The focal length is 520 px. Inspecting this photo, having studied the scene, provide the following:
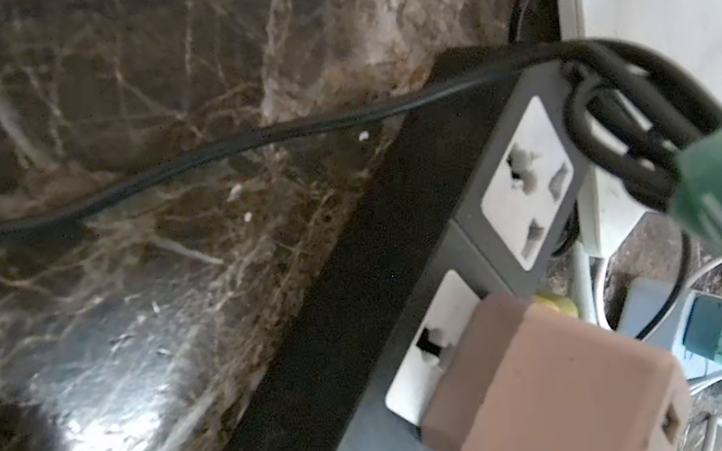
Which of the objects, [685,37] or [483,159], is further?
[685,37]

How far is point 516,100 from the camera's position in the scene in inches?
5.22

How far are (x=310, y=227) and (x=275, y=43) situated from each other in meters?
0.042

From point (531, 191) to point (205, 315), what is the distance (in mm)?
89

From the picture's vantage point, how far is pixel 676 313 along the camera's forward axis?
0.818 feet

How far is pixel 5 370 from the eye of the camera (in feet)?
0.305

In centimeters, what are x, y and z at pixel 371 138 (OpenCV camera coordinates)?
(0.3, -2.2, 14.1)

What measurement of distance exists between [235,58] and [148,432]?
78mm

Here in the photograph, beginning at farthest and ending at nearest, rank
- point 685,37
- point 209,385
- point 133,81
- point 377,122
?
point 685,37 > point 377,122 > point 209,385 > point 133,81

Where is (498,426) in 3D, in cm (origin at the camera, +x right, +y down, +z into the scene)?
(3.0, 4.1, 11.5)

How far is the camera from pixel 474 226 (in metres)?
0.128

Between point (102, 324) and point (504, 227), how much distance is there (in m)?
0.096

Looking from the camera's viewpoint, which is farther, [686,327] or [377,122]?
[686,327]

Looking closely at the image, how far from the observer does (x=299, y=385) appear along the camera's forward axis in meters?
0.123

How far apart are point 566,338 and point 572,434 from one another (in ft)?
0.063

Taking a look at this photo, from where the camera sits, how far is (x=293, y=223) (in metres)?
0.129

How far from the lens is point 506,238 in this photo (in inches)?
5.44

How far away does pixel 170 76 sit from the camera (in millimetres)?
103

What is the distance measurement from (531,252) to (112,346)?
10.7cm

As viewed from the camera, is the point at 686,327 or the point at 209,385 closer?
the point at 209,385

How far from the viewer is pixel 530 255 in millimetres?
147

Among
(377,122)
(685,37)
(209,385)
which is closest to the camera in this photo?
(209,385)

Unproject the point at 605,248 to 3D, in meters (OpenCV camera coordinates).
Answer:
(0.097, 0.009, 0.210)
